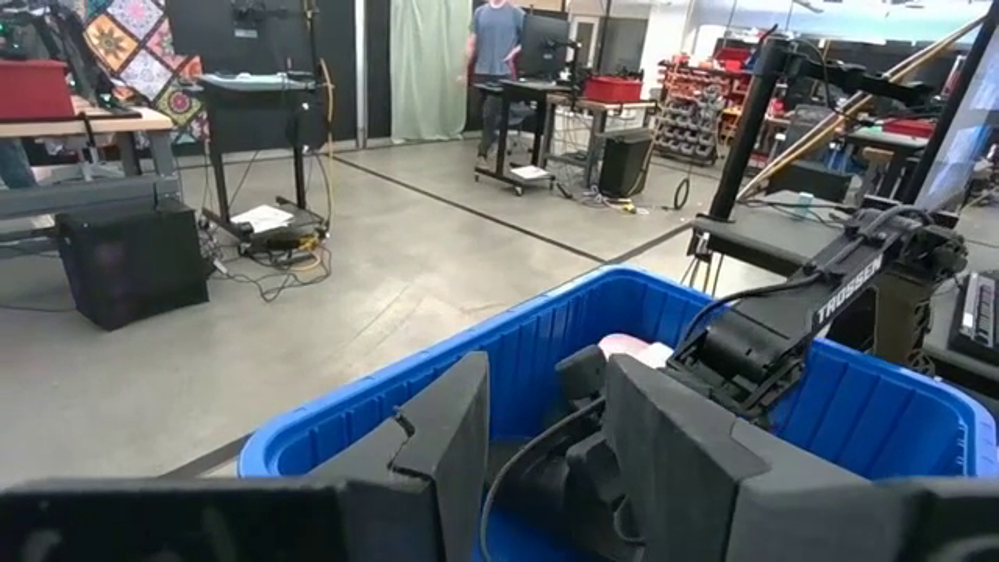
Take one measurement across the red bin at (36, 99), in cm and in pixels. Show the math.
Physical span ≈ 22.6 cm
Edge pixels: (34, 60), (37, 119)
Span in pixels = √((37 − 34)² + (119 − 60)²) = 59 px
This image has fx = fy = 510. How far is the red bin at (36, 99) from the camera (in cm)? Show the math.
Depth = focal length × physical span ÷ span in pixels = 510 × 22.6 ÷ 59 = 195.4 cm
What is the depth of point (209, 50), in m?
2.73
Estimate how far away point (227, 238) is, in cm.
329.9
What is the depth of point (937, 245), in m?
0.48
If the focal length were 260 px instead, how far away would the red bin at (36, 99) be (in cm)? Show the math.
Depth = focal length × physical span ÷ span in pixels = 260 × 22.6 ÷ 59 = 99.6 cm
